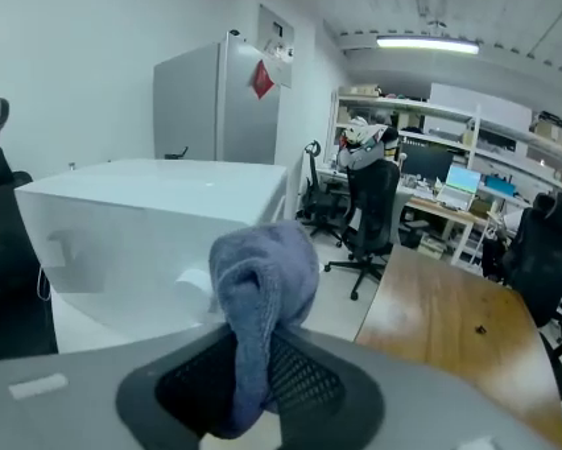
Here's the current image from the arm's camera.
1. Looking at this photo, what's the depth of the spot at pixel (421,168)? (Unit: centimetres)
About 214.7cm
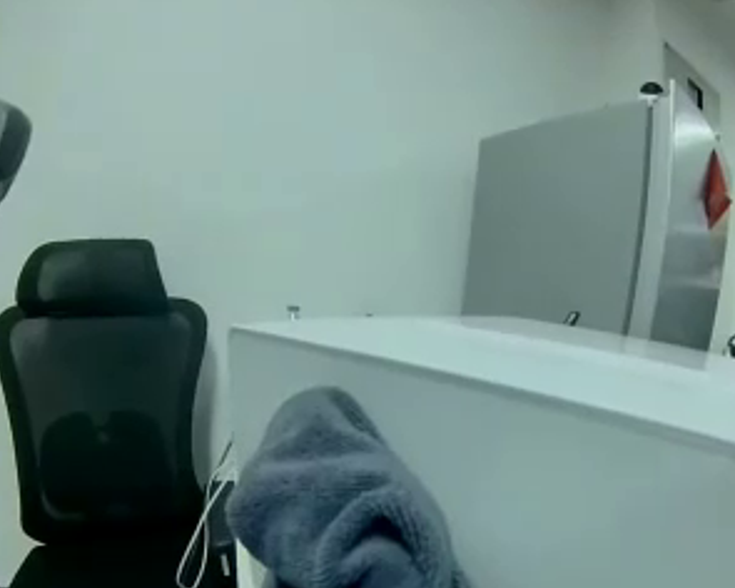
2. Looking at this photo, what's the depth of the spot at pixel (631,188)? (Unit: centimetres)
About 65.8cm
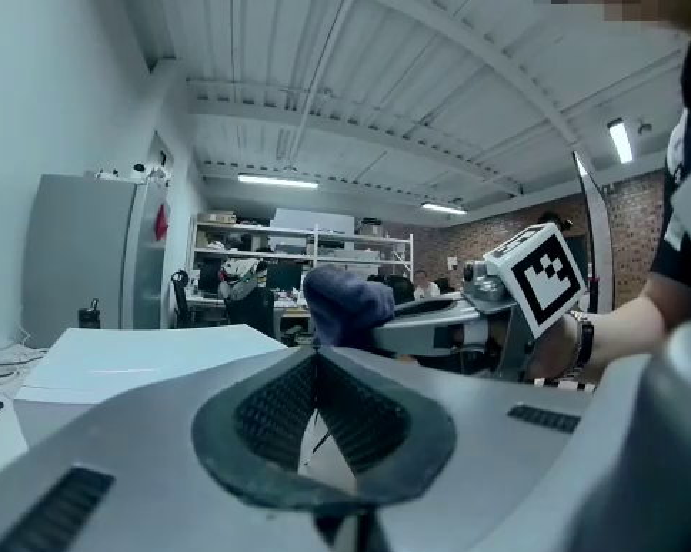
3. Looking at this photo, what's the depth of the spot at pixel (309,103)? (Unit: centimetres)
About 153.0cm
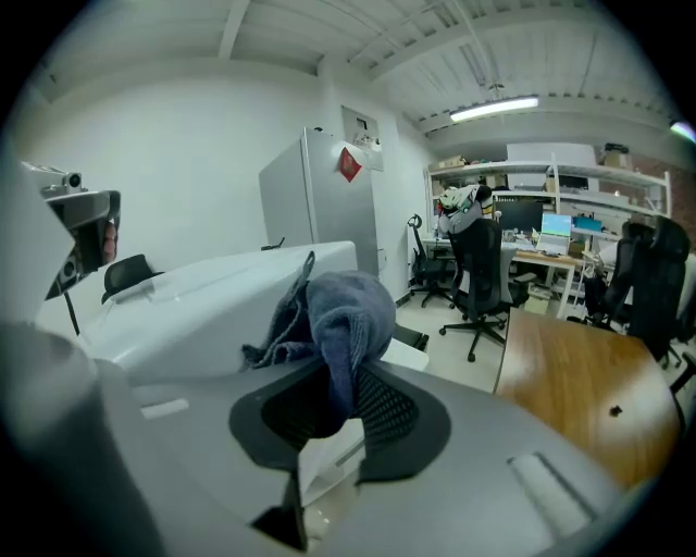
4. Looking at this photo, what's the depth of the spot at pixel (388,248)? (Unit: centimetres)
About 171.9cm
